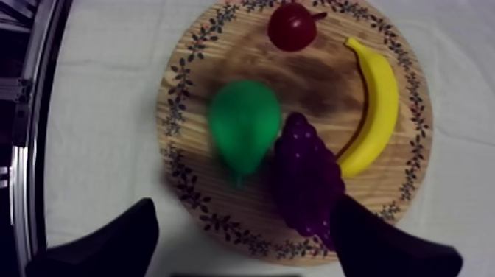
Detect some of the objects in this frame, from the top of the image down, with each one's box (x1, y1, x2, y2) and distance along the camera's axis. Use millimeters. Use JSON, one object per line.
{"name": "round wooden plate", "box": [157, 0, 432, 266], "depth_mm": 286}
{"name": "red cherry", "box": [268, 2, 326, 52], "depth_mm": 246}
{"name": "yellow banana", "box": [338, 38, 399, 178], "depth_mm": 259}
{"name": "green pear", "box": [208, 80, 281, 186], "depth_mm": 226}
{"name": "purple grape bunch", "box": [272, 113, 345, 250], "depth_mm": 238}

